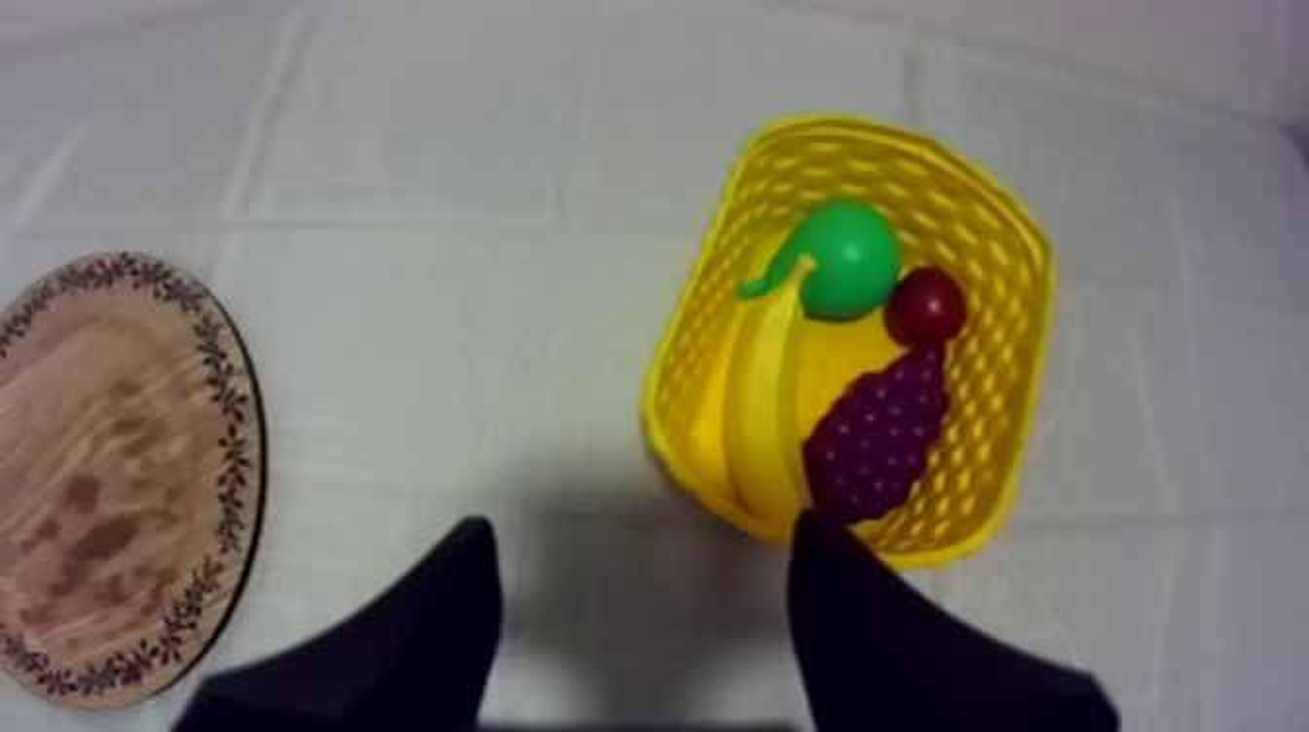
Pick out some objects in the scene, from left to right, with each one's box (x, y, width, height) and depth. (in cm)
brown decorative plate: [0, 253, 265, 456], 38.2 cm
yellow plastic basket: [643, 117, 413, 451], 39.9 cm
green toy fruit: [738, 201, 162, 120], 39.4 cm
red toy fruit: [803, 347, 146, 177], 37.8 cm
red toy fruit: [884, 269, 82, 78], 40.9 cm

